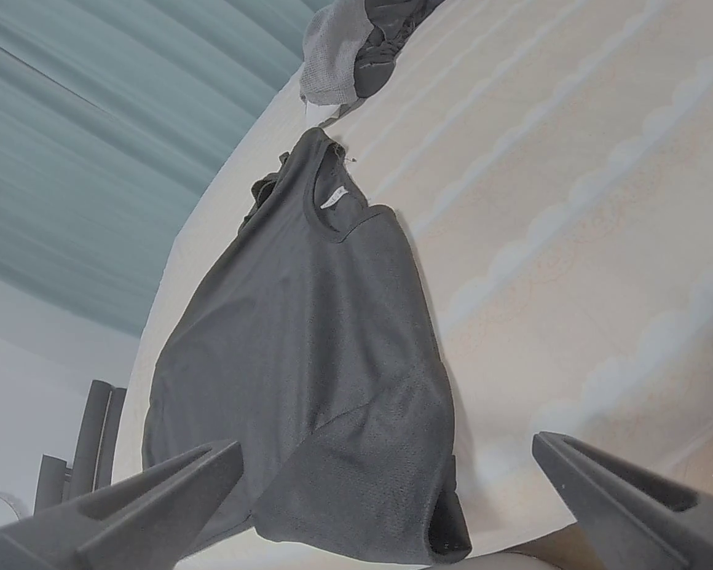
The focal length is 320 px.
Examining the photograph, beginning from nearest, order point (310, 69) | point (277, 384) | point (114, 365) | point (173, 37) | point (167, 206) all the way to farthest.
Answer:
point (277, 384) < point (310, 69) < point (173, 37) < point (167, 206) < point (114, 365)

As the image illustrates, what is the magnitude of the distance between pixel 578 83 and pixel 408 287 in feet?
0.589

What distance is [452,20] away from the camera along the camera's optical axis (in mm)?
334

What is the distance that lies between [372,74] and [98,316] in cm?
272.8

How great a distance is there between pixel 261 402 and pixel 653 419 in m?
0.269

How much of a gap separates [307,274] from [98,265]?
2309mm

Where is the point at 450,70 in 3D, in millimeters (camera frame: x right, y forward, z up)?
(94, 279, 220)

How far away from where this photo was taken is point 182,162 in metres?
1.555

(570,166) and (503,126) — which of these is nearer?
(570,166)

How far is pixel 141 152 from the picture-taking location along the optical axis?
1.459 metres

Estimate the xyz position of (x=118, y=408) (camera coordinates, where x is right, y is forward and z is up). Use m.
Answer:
(-1.722, 1.912, -0.875)

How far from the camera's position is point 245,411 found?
28.0 cm

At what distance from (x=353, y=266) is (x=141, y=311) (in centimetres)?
256.0

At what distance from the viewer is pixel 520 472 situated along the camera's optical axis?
0.114 m

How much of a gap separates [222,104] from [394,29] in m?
1.351

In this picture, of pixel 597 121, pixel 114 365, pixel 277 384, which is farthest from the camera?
pixel 114 365

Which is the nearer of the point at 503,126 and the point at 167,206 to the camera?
the point at 503,126

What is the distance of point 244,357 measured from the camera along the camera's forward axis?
0.327m

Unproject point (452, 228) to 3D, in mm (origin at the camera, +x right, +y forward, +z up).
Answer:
(61, 195, 36)

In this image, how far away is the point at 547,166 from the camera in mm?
156

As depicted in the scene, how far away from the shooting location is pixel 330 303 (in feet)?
0.833

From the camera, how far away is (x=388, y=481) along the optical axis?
0.439 ft

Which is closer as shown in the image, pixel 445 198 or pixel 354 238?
pixel 445 198
